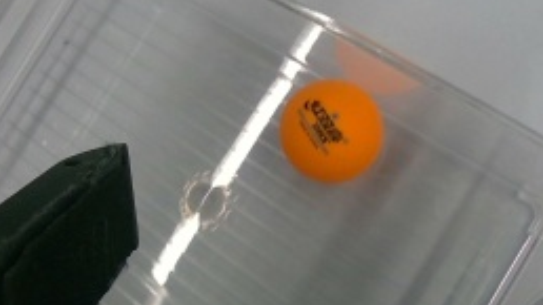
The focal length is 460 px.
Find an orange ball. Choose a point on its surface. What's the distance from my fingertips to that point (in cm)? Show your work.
Where the fingertips would meet: at (359, 156), depth ≈ 11.2 cm
Orange ball: at (331, 118), depth ≈ 16.4 cm
Ahead = object depth - fingertip depth = 16.4 - 11.2 = 5.2 cm
Right of the fingertips ≈ -0.5 cm
Down from the fingertips ≈ -1.1 cm
Distance = √(ahead² + right² + down²) = √(5.2² + (-0.5)² + (-1.1)²) = 5.3 cm
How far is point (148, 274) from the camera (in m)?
0.21
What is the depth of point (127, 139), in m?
0.22
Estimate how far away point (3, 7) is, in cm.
25.1
